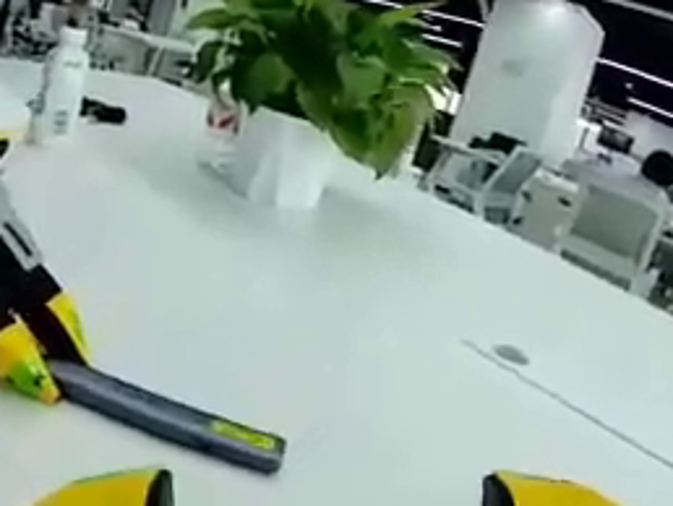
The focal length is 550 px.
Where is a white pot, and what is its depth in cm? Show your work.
Position in the image: (283, 165)
Edges: (234, 145), (328, 177)
Span in the image = sqrt((328 - 234)^2 + (177 - 145)^2) = 99 px
Physical span: about 13.9 cm
Distance from the camera = focal length * physical span / span in the image = 550 * 13.9 / 99 = 77.2 cm
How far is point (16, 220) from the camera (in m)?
0.300
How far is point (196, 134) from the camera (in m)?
1.080
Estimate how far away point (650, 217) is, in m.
2.211
